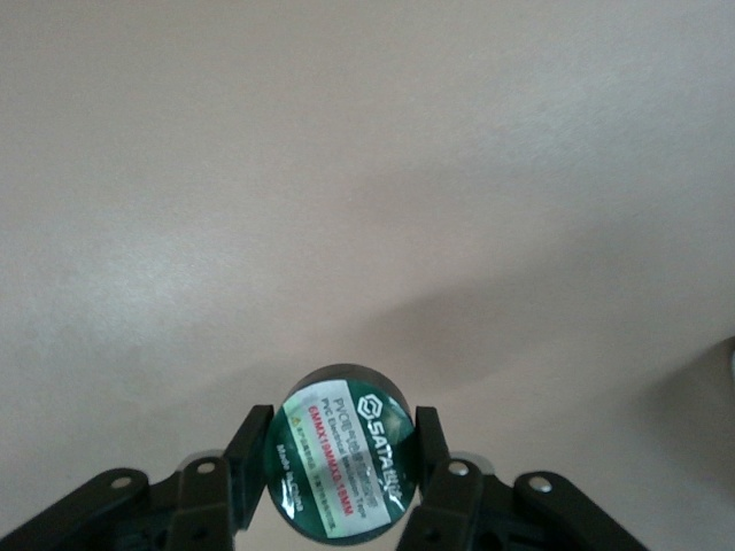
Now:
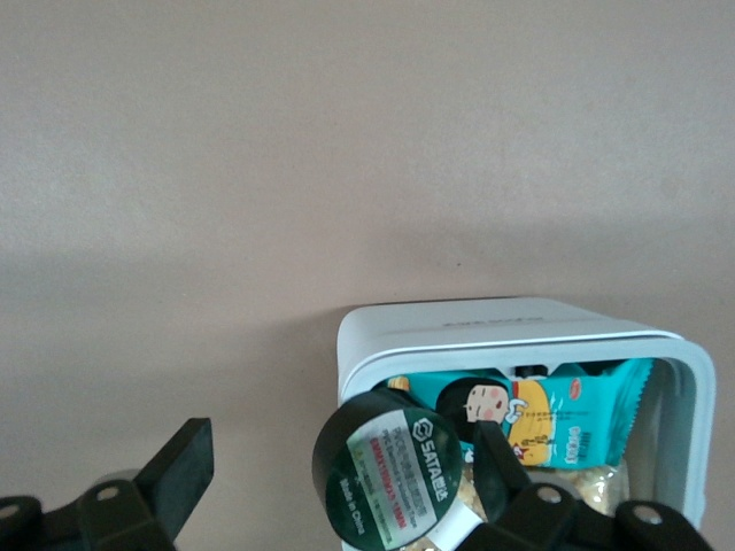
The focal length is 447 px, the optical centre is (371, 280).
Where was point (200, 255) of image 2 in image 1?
[560, 337]
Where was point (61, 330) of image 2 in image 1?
hidden
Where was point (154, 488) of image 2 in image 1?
on the gripper
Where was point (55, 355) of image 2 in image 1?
hidden
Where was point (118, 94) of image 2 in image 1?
[443, 202]
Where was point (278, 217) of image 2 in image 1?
[629, 273]
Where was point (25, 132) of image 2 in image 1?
[365, 270]
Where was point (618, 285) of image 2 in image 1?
out of view
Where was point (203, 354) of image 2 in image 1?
[586, 435]
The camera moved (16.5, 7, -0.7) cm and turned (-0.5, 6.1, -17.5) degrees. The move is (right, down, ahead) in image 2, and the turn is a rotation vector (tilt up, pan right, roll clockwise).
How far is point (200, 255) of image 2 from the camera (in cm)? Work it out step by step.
In image 1: (560, 337)
Lens distortion: small
Corrected for the turn = (560, 337) rotated by (0.5, -6.1, 17.5) degrees = (483, 376)
Disparity in x = 483 - 200 = 283 px
Pixels from centre = 483 - 371 = 112 px
Depth = (focal length × move right - pixels from centre × move ahead) / disparity = (447 × 16.5 - 112 × (-0.7)) / 283 = (7375.5 - (-78.4)) / 283 = 7453.9 / 283 = 26.3 cm
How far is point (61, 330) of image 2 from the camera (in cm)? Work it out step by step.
In image 1: hidden, so can't triangulate
Estimated depth ≈ 26.0 cm
